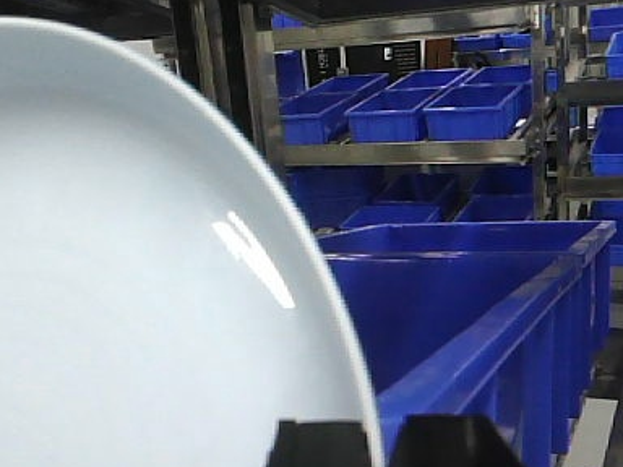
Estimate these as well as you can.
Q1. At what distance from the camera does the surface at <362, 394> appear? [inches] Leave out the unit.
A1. 5.9

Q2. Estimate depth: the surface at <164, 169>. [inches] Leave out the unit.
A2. 7.2

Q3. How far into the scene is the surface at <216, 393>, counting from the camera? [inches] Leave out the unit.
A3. 7.0

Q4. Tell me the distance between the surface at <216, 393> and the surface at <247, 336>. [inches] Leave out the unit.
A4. 0.6

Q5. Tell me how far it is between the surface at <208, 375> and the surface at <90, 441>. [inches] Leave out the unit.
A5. 1.3

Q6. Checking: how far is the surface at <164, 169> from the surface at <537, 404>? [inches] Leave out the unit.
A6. 15.7

